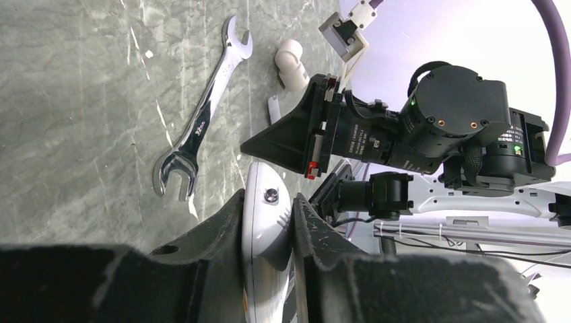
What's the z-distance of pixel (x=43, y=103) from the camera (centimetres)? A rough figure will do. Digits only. 18
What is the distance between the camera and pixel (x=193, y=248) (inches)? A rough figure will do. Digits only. 3
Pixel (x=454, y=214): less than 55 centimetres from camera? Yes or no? no
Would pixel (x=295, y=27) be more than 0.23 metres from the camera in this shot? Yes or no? yes
